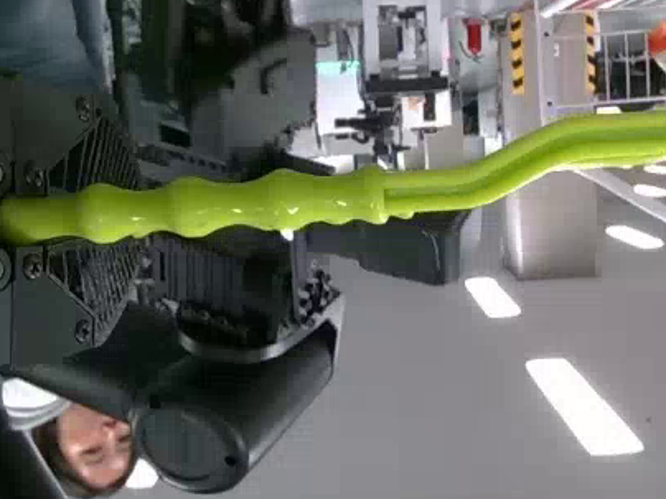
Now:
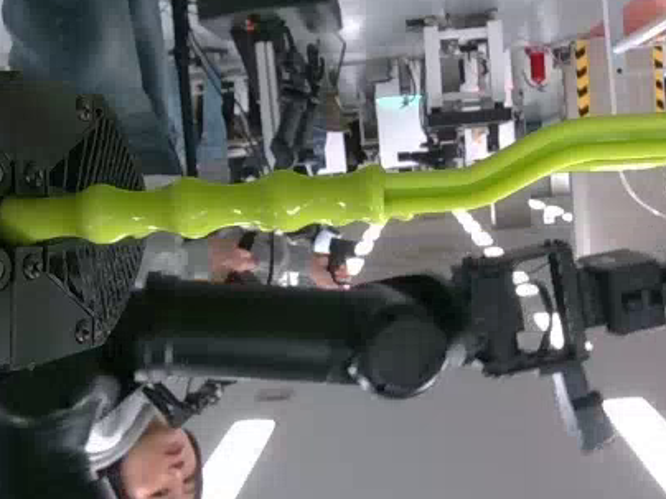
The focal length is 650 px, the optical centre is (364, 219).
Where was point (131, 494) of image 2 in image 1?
[64, 450]
